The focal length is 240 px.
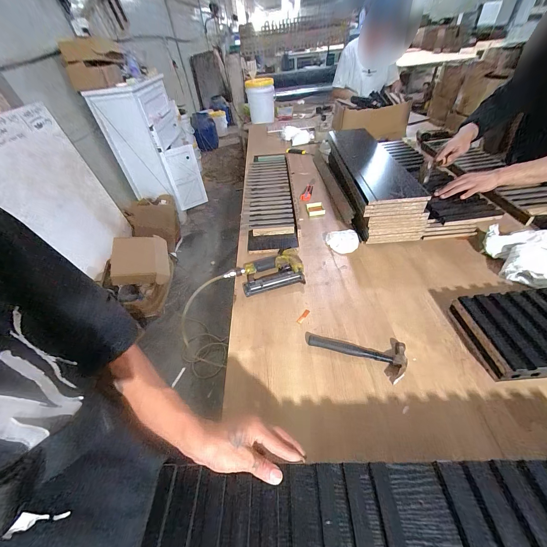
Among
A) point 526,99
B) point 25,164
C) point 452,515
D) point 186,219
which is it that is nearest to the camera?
point 452,515

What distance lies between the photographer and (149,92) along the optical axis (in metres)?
1.86

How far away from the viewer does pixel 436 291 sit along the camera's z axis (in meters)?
0.67

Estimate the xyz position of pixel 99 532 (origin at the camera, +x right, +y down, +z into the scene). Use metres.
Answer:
(-0.164, 0.245, 0.228)

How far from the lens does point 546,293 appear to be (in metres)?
0.56

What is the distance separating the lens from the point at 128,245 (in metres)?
1.78

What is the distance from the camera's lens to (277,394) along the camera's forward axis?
1.662 ft

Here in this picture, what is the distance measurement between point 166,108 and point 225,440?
2.64 meters

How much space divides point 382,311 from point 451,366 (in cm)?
18.1

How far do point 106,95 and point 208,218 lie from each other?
4.098ft

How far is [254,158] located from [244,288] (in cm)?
97.6

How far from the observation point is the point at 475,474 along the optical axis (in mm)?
310

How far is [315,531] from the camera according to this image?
292mm

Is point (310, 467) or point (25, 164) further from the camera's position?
point (25, 164)

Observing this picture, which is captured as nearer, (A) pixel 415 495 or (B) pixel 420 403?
(A) pixel 415 495

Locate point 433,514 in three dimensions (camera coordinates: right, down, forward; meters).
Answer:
(0.197, 0.296, 0.296)

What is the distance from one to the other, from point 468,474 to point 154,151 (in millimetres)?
2647

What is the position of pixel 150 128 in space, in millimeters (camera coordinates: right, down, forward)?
(-1047, -1233, 2044)

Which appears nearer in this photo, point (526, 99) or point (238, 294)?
point (238, 294)

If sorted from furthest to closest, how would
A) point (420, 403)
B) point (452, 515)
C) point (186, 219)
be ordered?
point (186, 219)
point (420, 403)
point (452, 515)

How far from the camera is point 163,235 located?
227.6cm

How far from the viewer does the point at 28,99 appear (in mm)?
1427

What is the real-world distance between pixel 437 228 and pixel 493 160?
2.223 ft
